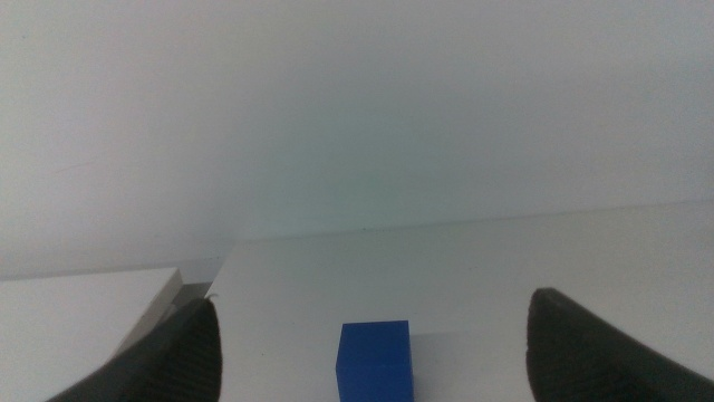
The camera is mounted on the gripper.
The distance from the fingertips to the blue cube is 23.2 cm.
